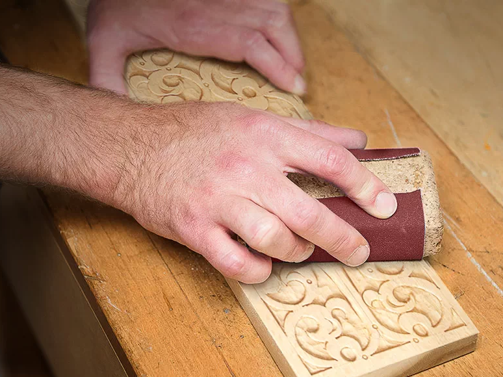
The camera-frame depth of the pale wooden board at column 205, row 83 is 24.9 inches.
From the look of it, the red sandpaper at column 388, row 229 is 20.7 inches from the camera.
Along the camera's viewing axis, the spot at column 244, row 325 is 20.9 inches out.
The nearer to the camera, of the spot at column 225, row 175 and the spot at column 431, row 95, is the spot at column 225, row 175.
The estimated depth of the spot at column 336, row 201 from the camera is 20.9 inches.
